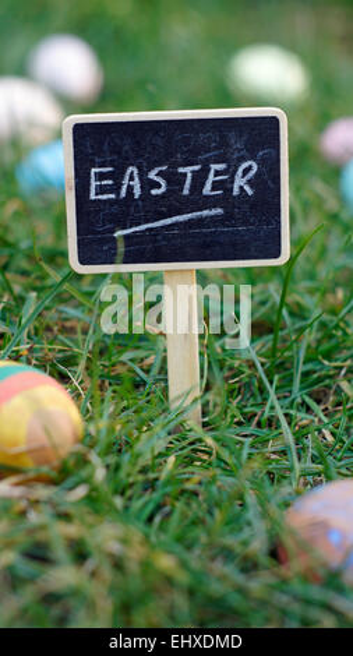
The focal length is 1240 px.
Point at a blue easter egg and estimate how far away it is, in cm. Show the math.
Position in the image: (42, 169)
Endpoints: (23, 190), (62, 143)
Apparent size = sqrt((62 - 23)^2 + (190 - 143)^2) = 61 px
Real size ≈ 3.7 cm
Distance = focal length * real size / apparent size = 1240 * 3.7 / 61 = 75.2 cm
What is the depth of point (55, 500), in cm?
45.4
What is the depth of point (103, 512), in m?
0.45
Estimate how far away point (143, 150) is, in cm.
50.9
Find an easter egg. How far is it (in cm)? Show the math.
Position in the image: (268, 73)
Endpoints: (229, 66), (307, 81)
Apparent size = sqrt((307 - 229)^2 + (81 - 66)^2) = 79 px
Real size ≈ 5.9 cm
Distance = focal length * real size / apparent size = 1240 * 5.9 / 79 = 92.6 cm
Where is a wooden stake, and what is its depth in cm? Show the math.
Position in the image: (182, 339)
Endpoints: (179, 271), (190, 419)
Apparent size = sqrt((190 - 179)^2 + (419 - 271)^2) = 148 px
Real size ≈ 6.3 cm
Distance = focal length * real size / apparent size = 1240 * 6.3 / 148 = 52.8 cm
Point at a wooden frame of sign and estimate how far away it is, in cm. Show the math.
Position in the image: (177, 205)
Endpoints: (177, 113), (189, 415)
Apparent size = sqrt((189 - 177)^2 + (415 - 113)^2) = 302 px
Real size ≈ 12.5 cm
Distance = focal length * real size / apparent size = 1240 * 12.5 / 302 = 51.3 cm
